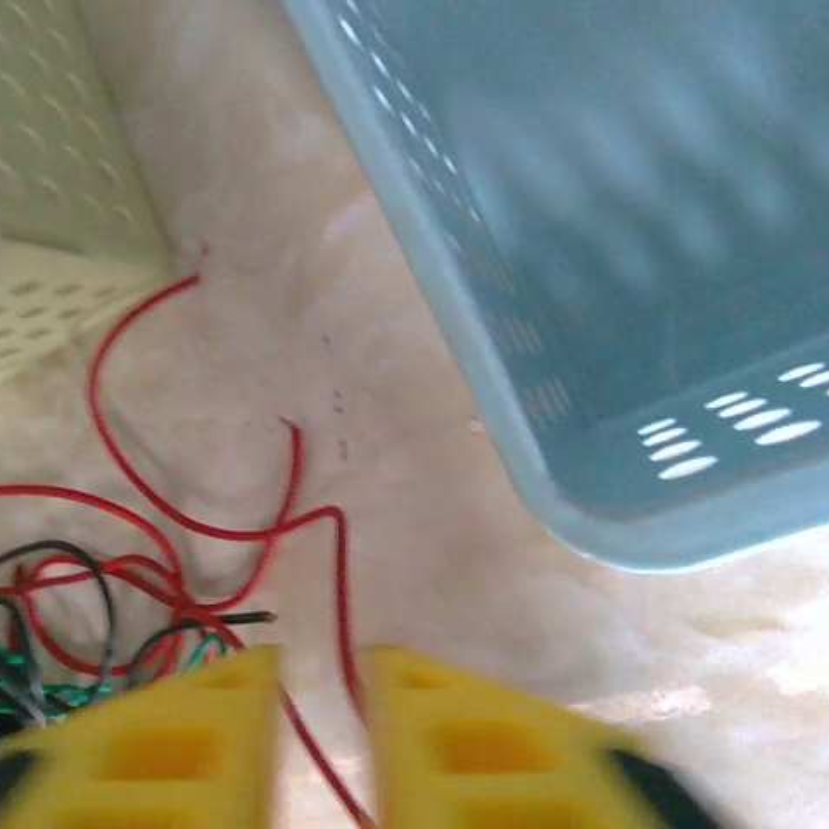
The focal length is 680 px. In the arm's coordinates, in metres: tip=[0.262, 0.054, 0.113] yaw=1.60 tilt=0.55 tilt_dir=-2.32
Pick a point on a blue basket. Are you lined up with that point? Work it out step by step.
Blue basket: pixel (596, 346)
Spot straight below the gripper: (473, 521)
Gap right in the picture ≈ 0.031 m
Gap up in the picture ≈ 0.048 m
Picture right, in the arm's axes = (cos(yaw), sin(yaw)) = (cos(1.60), sin(1.60)) = (-0.029, 1.000)
Picture up, in the arm's axes = (-sin(yaw), cos(yaw)) = (-1.000, -0.029)
Move = gap right * picture right + gap up * picture up = 0.031 * (-0.029, 1.000) + 0.048 * (-1.000, -0.029) = (-0.049, 0.030) m
New position = tip + move = (0.262, 0.054) + (-0.049, 0.030) = (0.213, 0.084) m
Distance to move = sqrt((-0.049)^2 + 0.030^2) = 0.057 m
Lined up (within 0.02 m)? 0.057 >= 0.02, so no
